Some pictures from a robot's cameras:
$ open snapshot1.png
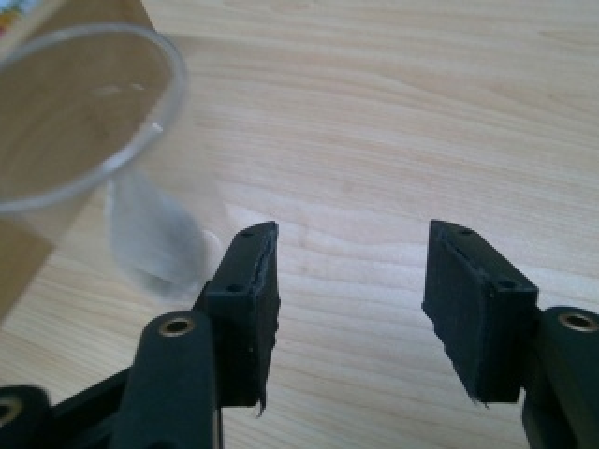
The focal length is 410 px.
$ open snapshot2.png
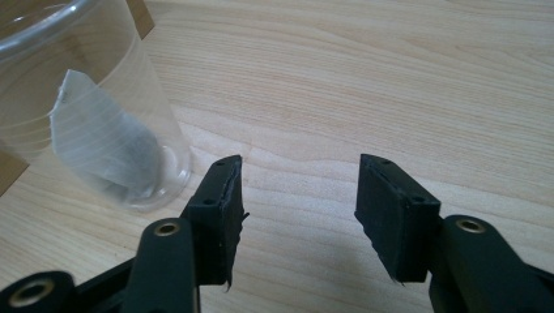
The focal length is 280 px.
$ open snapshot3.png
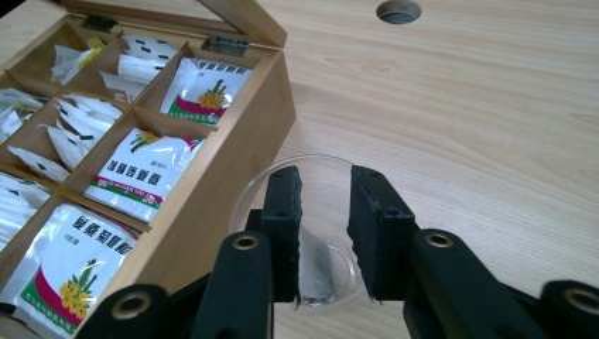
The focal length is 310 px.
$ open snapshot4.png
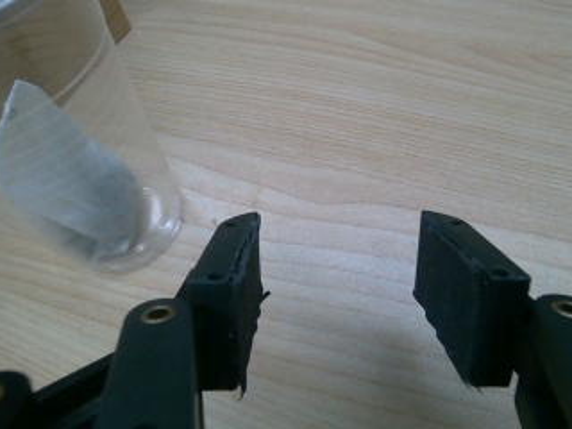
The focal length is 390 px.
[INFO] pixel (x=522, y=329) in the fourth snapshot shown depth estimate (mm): 67
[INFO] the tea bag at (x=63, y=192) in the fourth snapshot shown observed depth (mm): 117
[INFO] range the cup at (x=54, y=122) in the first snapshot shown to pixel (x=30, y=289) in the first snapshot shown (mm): 81
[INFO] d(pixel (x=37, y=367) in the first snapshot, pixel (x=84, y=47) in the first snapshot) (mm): 131
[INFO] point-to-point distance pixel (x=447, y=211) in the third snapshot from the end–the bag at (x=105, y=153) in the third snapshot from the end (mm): 146
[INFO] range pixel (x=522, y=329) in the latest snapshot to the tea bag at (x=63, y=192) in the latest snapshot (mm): 121
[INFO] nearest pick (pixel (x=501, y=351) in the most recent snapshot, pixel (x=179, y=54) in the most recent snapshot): pixel (x=501, y=351) in the most recent snapshot
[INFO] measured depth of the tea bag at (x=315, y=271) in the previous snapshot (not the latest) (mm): 179
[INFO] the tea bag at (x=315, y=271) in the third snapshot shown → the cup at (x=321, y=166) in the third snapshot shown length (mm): 98
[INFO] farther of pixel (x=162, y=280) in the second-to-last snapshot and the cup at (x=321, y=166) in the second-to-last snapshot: cup at (x=321, y=166) in the second-to-last snapshot
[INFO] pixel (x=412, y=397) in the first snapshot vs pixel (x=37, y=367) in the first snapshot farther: pixel (x=37, y=367) in the first snapshot
